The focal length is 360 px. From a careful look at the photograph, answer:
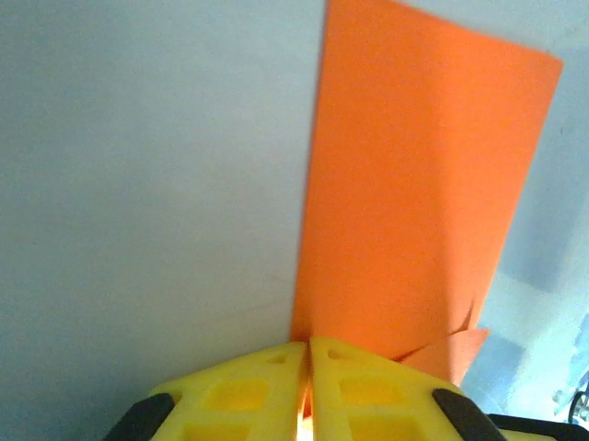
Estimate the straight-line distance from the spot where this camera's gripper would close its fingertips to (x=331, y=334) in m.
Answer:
0.010

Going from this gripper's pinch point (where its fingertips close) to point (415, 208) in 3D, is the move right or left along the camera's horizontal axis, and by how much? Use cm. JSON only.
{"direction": "right", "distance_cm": 3.2}

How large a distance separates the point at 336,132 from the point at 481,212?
7.7cm

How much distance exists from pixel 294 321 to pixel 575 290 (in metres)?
0.255

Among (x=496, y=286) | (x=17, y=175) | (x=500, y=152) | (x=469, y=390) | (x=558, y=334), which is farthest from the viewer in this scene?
(x=558, y=334)

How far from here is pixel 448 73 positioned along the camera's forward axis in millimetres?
90

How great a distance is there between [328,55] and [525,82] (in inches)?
3.24

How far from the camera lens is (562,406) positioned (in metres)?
0.388

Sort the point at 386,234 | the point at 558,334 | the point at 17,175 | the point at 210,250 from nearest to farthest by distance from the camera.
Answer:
1. the point at 17,175
2. the point at 210,250
3. the point at 386,234
4. the point at 558,334

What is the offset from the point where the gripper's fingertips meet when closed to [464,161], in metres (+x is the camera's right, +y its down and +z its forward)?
(0.049, -0.052, 0.014)

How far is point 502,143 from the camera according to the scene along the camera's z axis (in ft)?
0.388

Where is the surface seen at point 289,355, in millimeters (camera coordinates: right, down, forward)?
(-1, 29, 79)

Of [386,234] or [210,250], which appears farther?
[386,234]

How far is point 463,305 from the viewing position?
0.465 ft

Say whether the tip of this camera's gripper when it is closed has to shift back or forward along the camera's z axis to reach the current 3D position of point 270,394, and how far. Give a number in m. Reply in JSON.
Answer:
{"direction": "back", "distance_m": 0.030}

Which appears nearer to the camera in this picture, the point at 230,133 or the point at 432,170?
the point at 230,133

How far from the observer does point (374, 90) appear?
0.253 feet

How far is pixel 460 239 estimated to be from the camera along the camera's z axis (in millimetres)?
122

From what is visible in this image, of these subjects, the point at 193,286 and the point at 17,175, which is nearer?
the point at 17,175

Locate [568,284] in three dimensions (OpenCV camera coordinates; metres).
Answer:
(0.177, 0.042, 0.231)

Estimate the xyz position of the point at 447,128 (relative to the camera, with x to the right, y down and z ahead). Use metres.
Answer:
(0.041, -0.025, 0.097)

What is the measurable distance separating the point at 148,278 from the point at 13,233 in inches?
0.80

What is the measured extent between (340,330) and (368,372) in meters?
0.028

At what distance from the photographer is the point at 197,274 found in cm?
6.7

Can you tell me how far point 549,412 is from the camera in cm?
35.5

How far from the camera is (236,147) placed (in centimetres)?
6.3

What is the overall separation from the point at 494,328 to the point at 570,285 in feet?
0.341
